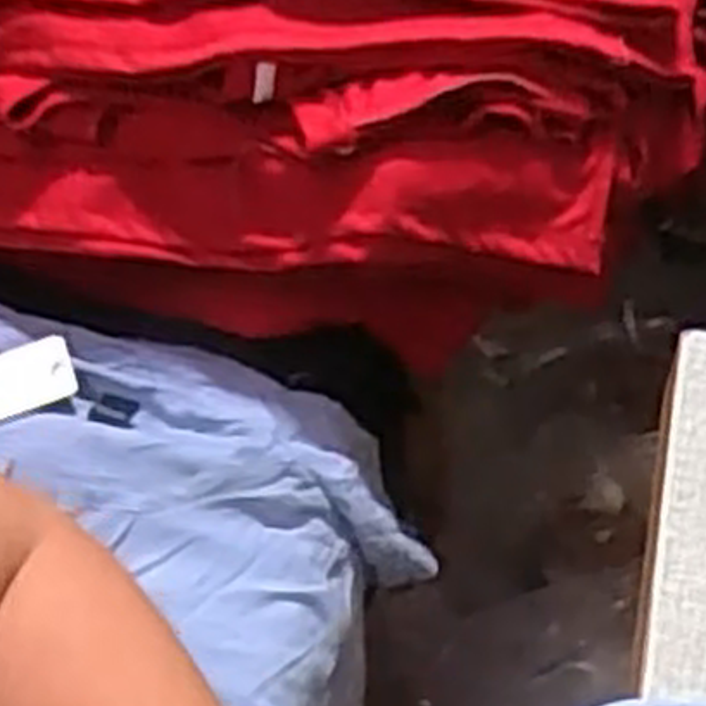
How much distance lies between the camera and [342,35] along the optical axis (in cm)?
71.9

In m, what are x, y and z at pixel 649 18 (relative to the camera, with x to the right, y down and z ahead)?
(0.159, -0.178, 0.731)

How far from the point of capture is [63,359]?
789 millimetres

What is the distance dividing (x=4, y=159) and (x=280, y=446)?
0.734ft

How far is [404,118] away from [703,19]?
206 millimetres

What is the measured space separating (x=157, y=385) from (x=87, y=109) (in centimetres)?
15.8

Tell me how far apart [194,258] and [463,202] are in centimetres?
15.7

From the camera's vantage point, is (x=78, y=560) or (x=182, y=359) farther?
(x=182, y=359)

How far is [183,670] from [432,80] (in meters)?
0.45

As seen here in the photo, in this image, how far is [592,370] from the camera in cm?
141.9

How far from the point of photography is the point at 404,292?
30.06 inches

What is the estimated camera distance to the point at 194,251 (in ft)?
2.51

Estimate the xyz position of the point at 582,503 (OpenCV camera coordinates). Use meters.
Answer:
(0.207, 0.135, 1.201)

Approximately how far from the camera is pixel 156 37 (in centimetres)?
73.5

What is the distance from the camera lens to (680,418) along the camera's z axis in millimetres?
436

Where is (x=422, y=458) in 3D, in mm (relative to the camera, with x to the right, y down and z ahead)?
(52, 79, 1005)

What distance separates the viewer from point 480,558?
3.696 ft

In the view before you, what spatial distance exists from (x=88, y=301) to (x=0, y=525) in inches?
19.76

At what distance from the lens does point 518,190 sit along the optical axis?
733mm
